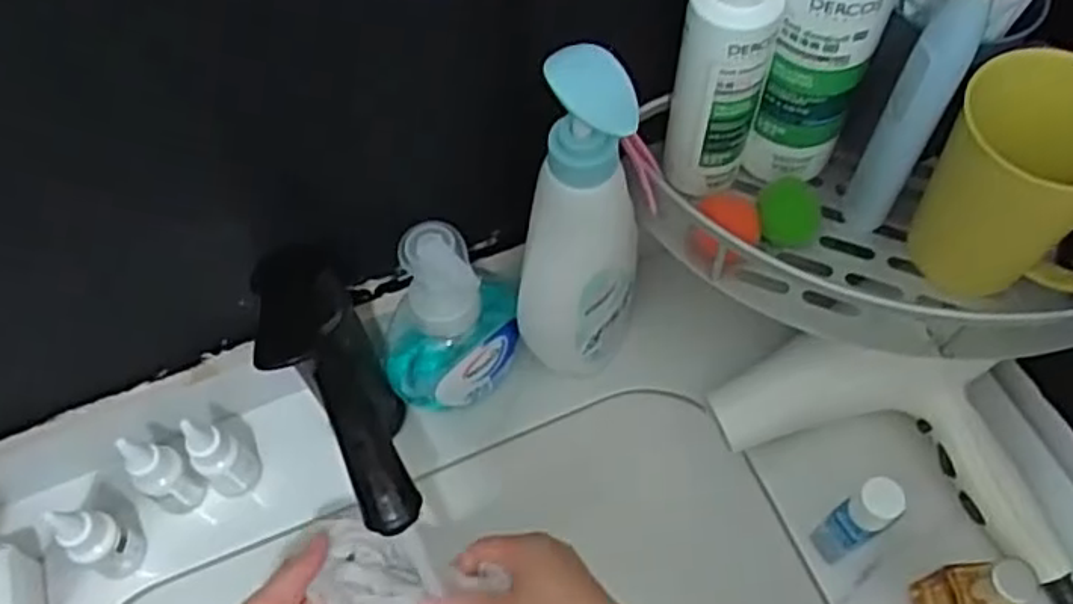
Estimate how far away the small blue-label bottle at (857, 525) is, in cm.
50.4
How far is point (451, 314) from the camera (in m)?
0.504
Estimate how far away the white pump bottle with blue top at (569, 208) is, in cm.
48.9
